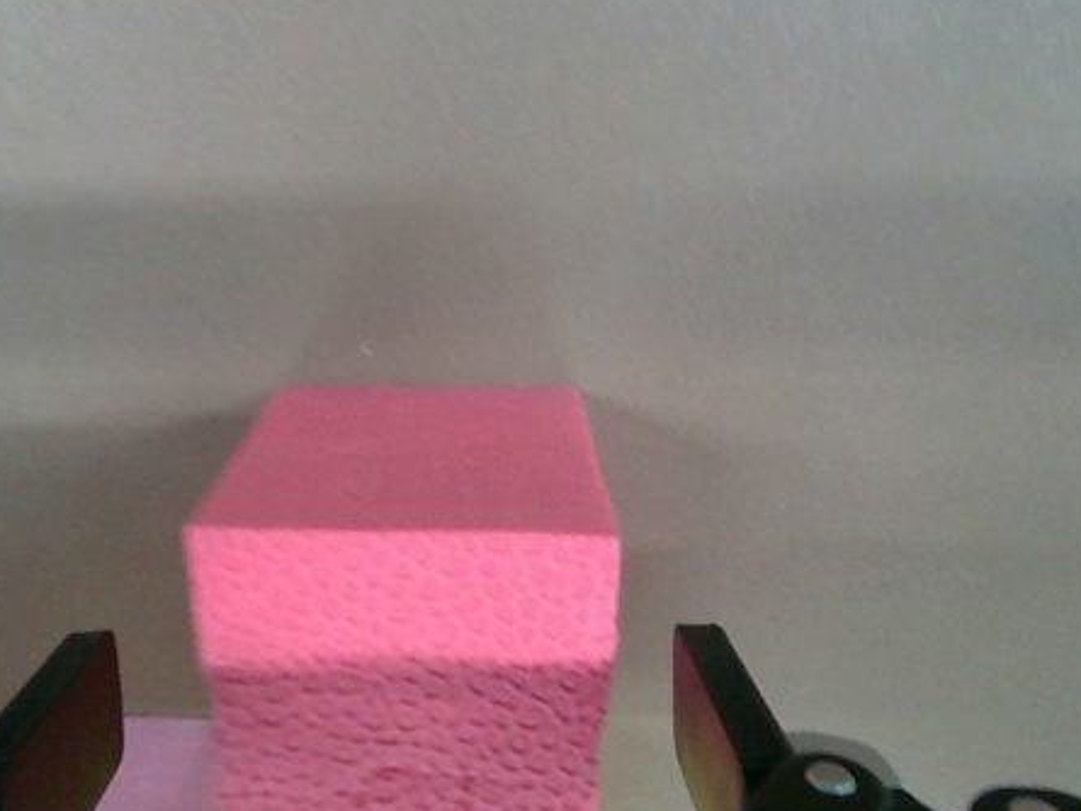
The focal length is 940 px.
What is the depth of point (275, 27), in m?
0.173
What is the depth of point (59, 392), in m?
0.191
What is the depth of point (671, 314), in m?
0.183
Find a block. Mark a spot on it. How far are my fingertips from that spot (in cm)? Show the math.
Where the fingertips would meet: at (398, 644), depth ≈ 16.4 cm
Block: at (402, 552), depth ≈ 12.3 cm
Forward = object depth − fingertip depth = 12.3 − 16.4 = -4.1 cm
Right of the fingertips ≈ 0.3 cm
Down from the fingertips ≈ -2.7 cm
Straight-line distance = √(forward² + right² + down²) = √((-4.1)² + 0.3² + (-2.7)²) = 4.9 cm
